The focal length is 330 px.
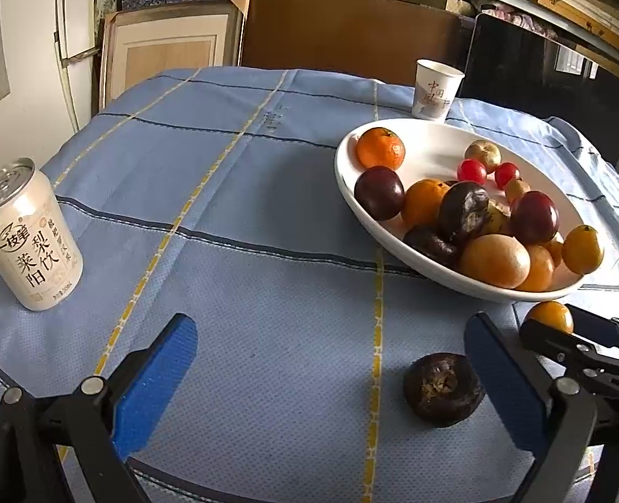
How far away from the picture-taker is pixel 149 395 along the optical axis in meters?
0.08

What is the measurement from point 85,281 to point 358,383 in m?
0.20

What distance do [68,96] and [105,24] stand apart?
0.34 m

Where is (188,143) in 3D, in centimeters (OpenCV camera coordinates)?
(-13.4, -11.5, 32.9)

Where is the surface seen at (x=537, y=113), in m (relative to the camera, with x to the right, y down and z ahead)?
(0.929, -0.550, 1.015)

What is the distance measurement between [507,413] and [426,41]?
4.286 feet

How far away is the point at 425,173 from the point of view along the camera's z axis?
1.043 ft

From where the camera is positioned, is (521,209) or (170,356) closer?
(170,356)

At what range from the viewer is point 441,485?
0.13 meters

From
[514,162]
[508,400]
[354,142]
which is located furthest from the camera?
[514,162]

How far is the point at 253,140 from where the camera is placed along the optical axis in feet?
1.13

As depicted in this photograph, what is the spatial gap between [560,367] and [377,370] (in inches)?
5.50

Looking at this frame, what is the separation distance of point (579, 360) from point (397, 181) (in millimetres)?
171

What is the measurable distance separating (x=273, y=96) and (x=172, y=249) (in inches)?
12.50

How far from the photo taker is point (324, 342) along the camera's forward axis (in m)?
0.19

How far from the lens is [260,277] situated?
21.7 cm

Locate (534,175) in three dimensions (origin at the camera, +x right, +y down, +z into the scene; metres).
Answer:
(0.256, -0.083, 0.304)

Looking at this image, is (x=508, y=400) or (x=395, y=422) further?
(x=395, y=422)

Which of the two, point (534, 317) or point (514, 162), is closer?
point (534, 317)

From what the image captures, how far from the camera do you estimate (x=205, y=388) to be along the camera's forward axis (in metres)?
0.16

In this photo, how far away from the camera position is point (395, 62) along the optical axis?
1.07m

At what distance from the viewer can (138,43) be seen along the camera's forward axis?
100.0 centimetres

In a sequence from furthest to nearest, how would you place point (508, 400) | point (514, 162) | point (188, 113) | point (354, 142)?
point (188, 113) → point (514, 162) → point (354, 142) → point (508, 400)
